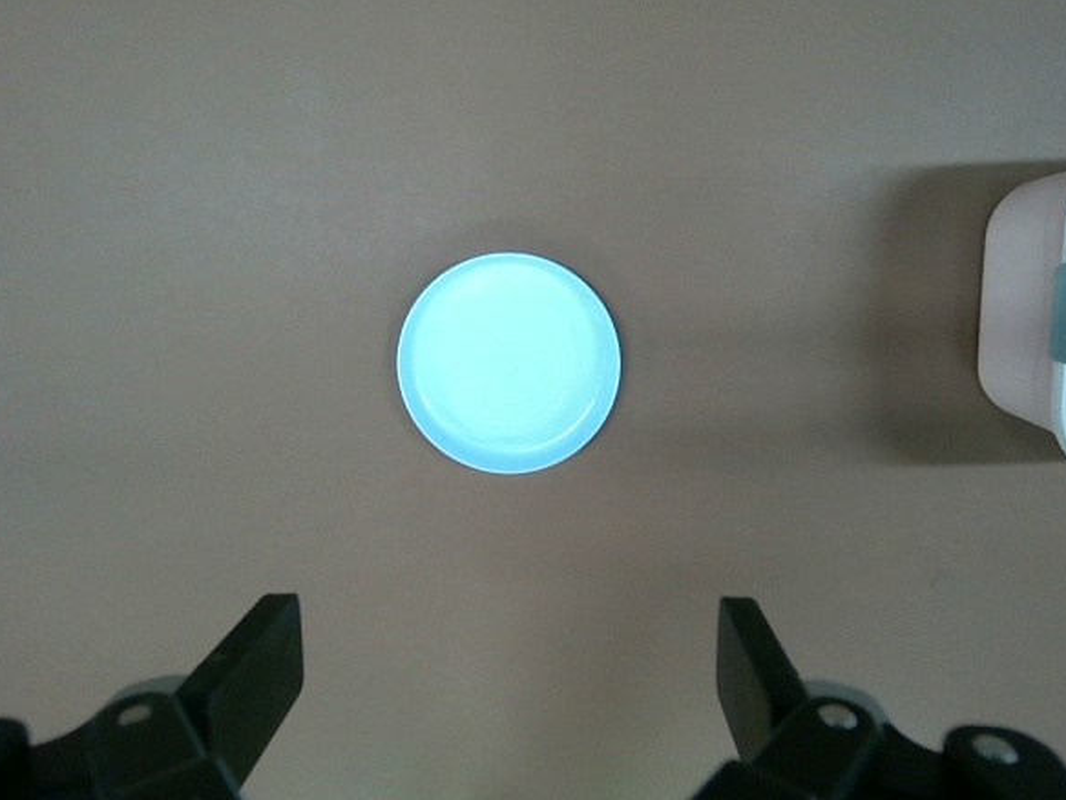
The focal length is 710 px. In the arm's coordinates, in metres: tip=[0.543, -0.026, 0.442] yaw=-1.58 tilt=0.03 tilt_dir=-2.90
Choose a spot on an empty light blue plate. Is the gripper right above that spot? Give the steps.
Empty light blue plate: at (510, 364)
Spot straight below the gripper: (537, 379)
Error right in the picture ≈ -0.023 m
Error up in the picture ≈ 0.014 m
Picture right, in the arm's axes = (cos(yaw), sin(yaw)) = (cos(-1.58), sin(-1.58)) = (-0.009, -1.000)
Picture up, in the arm's axes = (-sin(yaw), cos(yaw)) = (1.000, -0.009)
Move = error right · picture right + error up · picture up = -0.023 · (-0.009, -1.000) + 0.014 · (1.000, -0.009) = (0.014, 0.023) m
Target = tip + move = (0.543, -0.026) + (0.014, 0.023) = (0.557, -0.003) m
Length of the move = √(0.014² + 0.023²) = 0.027 m
Lined up (within 0.02 m)? 0.027 ≥ 0.02, so no
